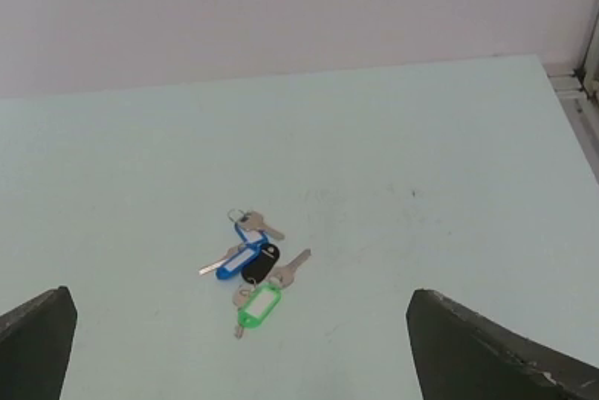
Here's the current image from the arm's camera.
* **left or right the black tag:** Right
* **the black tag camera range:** 53.0 cm
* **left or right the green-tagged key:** Right
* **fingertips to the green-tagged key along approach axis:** 19.9 cm
